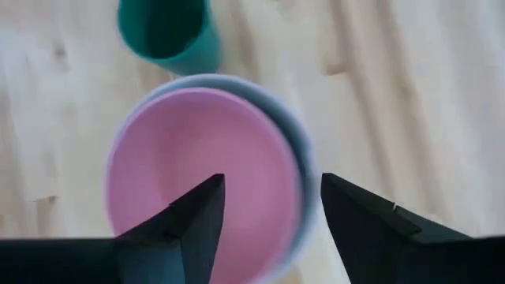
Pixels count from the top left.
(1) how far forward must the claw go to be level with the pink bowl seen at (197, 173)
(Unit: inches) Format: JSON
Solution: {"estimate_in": 5.0}
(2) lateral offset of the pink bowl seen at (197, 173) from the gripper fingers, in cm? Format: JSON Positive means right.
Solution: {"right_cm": -6.3}
